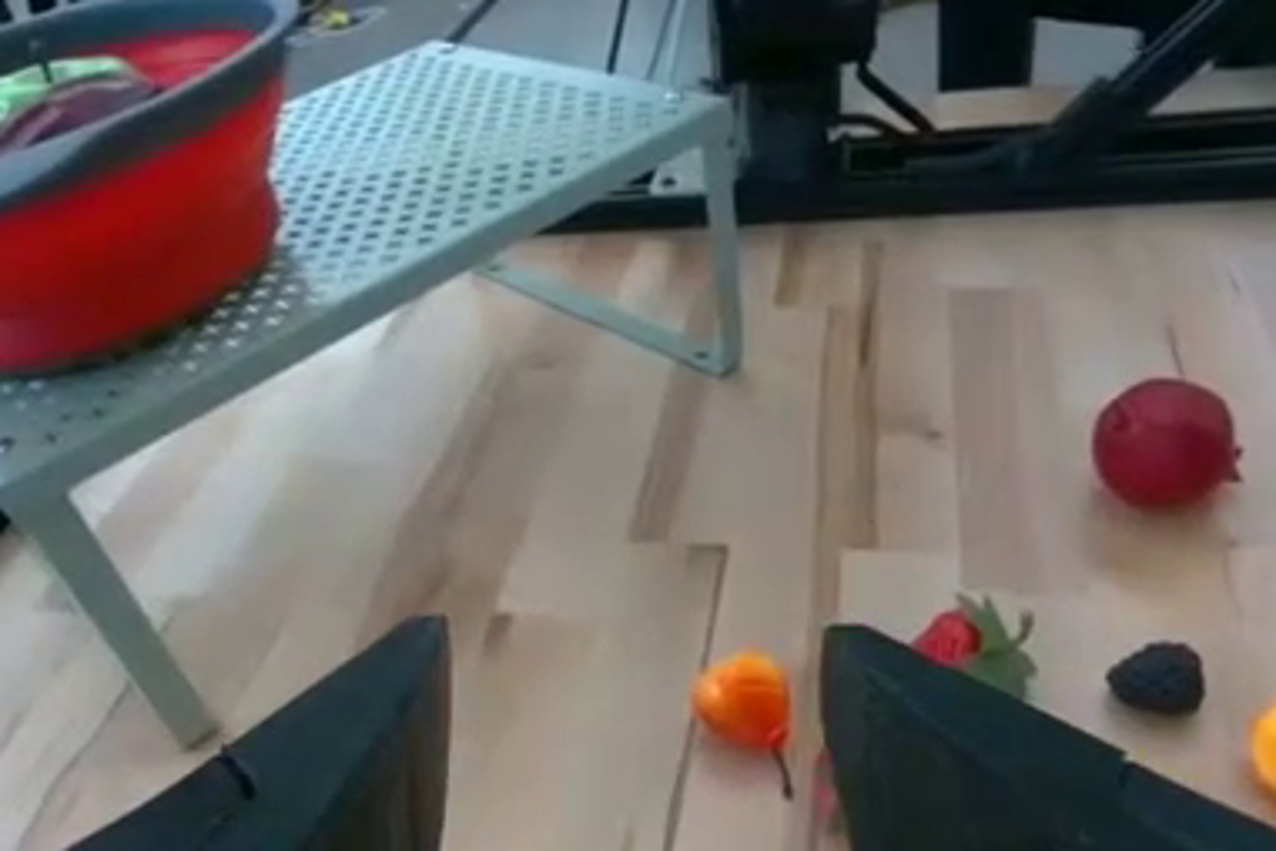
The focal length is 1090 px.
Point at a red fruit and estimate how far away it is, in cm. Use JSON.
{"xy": [1167, 430], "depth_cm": 38.6}
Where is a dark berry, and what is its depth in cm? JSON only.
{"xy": [1157, 681], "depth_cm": 33.3}
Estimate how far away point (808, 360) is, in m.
0.528
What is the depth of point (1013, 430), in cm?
45.9
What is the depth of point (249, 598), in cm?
46.7
